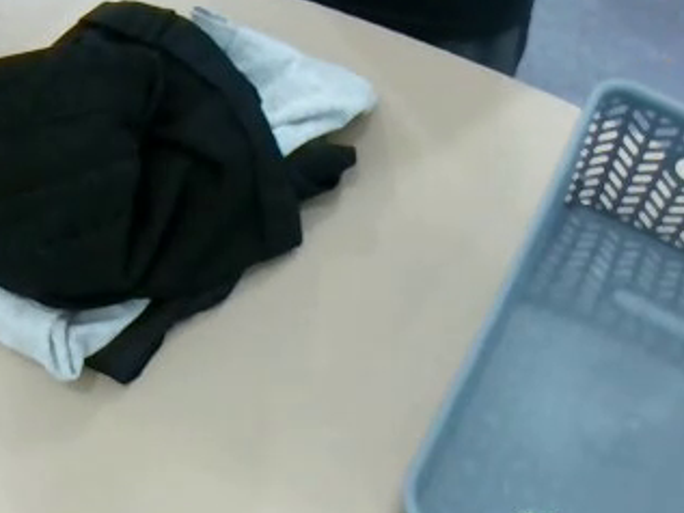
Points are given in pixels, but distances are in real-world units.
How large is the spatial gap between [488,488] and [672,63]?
1.712 metres

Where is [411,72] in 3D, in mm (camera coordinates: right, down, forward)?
(56, -151, 628)

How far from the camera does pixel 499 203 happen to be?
0.566 metres

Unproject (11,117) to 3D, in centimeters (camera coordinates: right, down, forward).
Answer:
(-18.2, -8.1, 40.7)

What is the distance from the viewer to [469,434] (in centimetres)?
47.6

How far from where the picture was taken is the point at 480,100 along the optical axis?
615mm

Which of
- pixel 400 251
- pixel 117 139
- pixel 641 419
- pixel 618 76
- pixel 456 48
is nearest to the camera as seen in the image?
pixel 117 139

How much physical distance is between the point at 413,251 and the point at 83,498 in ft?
0.907

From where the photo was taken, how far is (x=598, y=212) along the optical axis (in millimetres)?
559

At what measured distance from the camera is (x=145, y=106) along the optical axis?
456mm

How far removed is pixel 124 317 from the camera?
47.7 centimetres

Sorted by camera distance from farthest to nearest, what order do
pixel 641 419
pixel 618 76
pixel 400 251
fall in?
pixel 618 76 → pixel 400 251 → pixel 641 419

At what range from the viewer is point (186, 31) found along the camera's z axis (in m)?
0.528

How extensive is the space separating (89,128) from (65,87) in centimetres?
2.8

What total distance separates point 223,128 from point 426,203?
0.159m

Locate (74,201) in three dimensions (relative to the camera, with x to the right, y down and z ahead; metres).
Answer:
(-0.147, -0.033, 0.419)

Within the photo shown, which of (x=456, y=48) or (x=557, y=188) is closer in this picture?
(x=557, y=188)

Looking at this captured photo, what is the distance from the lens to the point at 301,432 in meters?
0.481

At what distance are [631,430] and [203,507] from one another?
0.910 feet

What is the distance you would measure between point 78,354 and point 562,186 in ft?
1.008

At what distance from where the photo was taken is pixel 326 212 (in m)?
0.561

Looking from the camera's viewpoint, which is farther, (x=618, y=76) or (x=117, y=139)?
(x=618, y=76)

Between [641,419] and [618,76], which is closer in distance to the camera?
[641,419]
